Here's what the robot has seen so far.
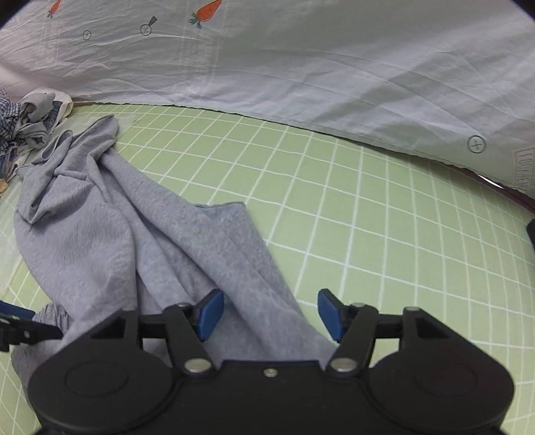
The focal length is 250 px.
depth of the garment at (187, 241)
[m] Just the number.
0.178
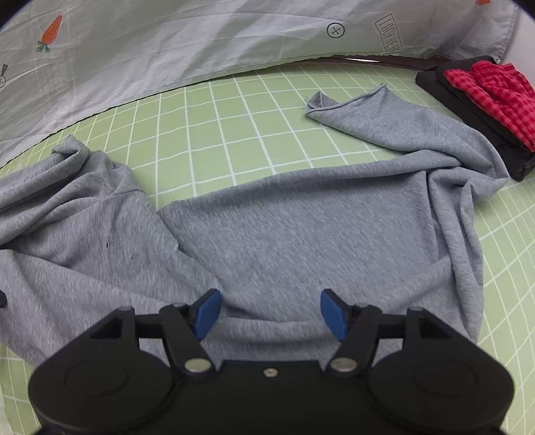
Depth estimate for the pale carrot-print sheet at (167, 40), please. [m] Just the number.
0.269
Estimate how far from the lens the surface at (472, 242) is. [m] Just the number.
0.194
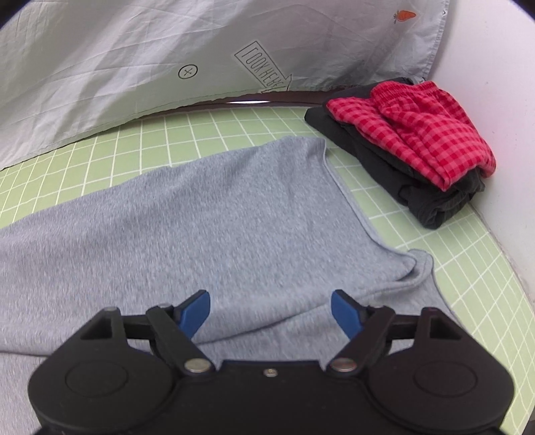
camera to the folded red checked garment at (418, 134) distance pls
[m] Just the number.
0.239
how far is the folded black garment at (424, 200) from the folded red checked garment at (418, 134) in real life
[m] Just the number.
0.082
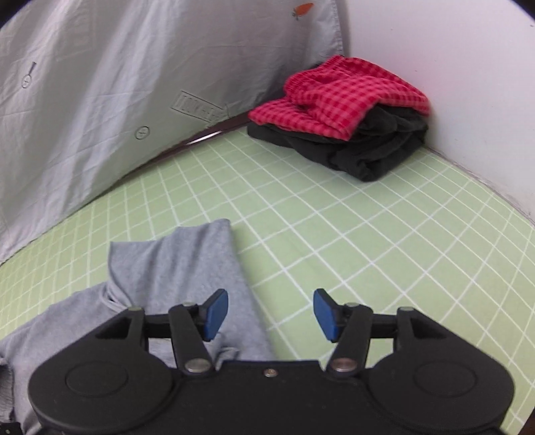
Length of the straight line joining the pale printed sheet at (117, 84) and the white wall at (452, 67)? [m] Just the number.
0.613
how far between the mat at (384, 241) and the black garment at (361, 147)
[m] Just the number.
0.156
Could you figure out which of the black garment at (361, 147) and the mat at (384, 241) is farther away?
black garment
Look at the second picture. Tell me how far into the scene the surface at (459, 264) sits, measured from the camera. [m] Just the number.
0.179
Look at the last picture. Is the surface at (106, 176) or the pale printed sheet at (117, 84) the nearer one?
pale printed sheet at (117, 84)
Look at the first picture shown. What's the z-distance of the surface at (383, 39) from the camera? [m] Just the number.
0.233
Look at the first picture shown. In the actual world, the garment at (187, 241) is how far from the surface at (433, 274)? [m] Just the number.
0.237
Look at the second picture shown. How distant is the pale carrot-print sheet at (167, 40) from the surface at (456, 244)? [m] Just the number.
0.455
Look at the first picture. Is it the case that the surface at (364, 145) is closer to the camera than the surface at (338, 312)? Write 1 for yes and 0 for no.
0
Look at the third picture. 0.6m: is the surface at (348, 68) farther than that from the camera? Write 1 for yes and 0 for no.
0
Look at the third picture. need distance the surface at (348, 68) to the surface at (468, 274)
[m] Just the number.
0.405
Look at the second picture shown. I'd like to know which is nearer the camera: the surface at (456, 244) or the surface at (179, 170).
surface at (456, 244)
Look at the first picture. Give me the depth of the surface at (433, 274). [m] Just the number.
0.219
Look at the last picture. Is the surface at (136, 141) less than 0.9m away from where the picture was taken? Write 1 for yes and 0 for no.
1
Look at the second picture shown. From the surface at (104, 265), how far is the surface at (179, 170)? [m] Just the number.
0.120
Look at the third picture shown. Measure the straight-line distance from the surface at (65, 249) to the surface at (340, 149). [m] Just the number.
0.387
